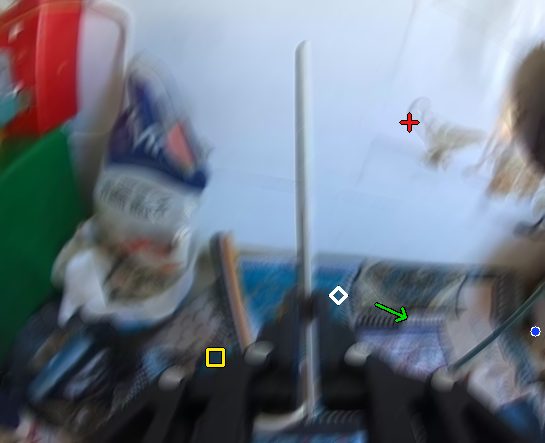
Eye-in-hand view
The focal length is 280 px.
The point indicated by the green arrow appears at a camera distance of 42.7 centimeters.
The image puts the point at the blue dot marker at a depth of 36.8 centimeters.
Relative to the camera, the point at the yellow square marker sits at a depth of 34.1 centimeters.
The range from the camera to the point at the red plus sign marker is 31.0 centimeters.
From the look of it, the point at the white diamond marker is 46.0 centimeters from the camera.
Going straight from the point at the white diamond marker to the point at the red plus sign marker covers 30.3 centimeters.
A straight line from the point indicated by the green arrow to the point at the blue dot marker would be 35.1 centimeters long.
